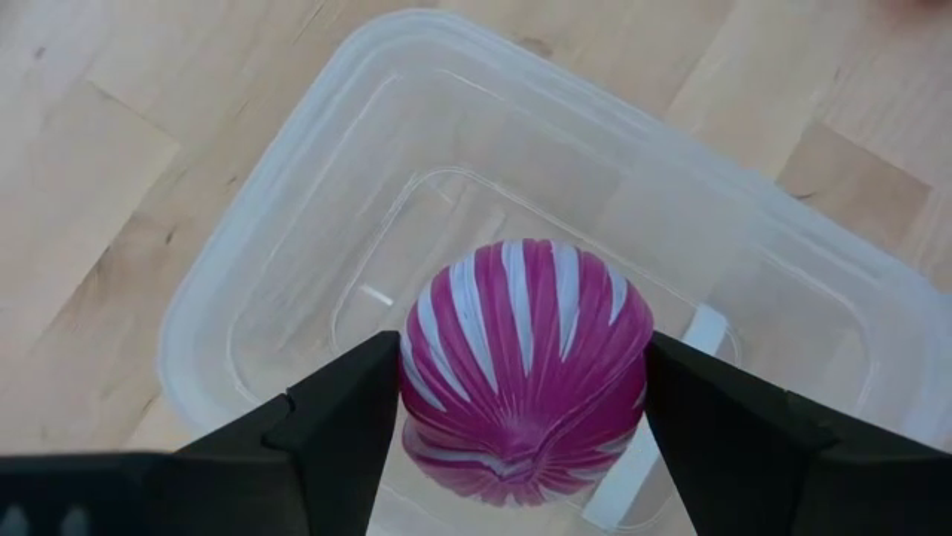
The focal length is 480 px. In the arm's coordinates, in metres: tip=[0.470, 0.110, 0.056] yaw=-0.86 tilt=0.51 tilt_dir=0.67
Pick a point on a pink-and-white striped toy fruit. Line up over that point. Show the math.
Pink-and-white striped toy fruit: at (527, 334)
Going straight down, the gripper lands at: (524, 356)
Error right in the image ~ -0.002 m
Error up in the image ~ 0.004 m
Image right, in the arm's axes = (cos(yaw), sin(yaw)) = (cos(-0.86), sin(-0.86)) = (0.652, -0.758)
Image up, in the arm's axes = (-sin(yaw), cos(yaw)) = (0.758, 0.652)
Move = error right * image right + error up * image up = -0.002 * (0.652, -0.758) + 0.004 * (0.758, 0.652) = (0.002, 0.004) m
Target = tip + move = (0.470, 0.110) + (0.002, 0.004) = (0.472, 0.114) m
Length of the move = sqrt(0.002**2 + 0.004**2) = 0.004 m
Already lined up (within 0.02 m)? 0.004 < 0.02, so yes
